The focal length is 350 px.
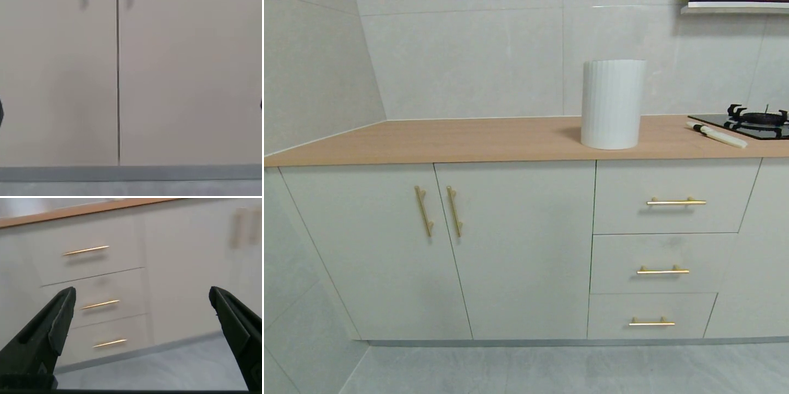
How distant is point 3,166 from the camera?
81.6 cm

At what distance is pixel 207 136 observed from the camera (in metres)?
0.80

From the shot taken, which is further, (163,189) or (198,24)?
(163,189)

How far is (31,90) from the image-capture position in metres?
0.70

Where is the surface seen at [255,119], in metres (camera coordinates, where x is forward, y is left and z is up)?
(0.774, -0.271, -0.047)

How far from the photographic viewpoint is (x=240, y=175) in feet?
3.11

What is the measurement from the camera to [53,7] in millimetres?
608

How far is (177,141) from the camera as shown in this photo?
0.80m

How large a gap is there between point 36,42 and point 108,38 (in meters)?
0.14

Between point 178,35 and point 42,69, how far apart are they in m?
0.27

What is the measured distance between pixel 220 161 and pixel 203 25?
1.174 feet

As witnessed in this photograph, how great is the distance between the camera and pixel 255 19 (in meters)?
0.64

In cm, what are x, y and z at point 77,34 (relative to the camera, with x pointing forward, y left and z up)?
(64.0, 10.0, 11.7)

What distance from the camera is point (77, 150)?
80.6cm

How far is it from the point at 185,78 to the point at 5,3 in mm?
368

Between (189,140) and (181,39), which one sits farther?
(189,140)

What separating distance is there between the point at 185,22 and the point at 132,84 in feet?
0.53

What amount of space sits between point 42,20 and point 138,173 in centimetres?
48.9

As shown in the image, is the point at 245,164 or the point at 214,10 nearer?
the point at 214,10

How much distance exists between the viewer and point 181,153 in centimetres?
82.8

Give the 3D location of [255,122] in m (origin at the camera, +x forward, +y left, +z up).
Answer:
(0.777, -0.272, -0.054)
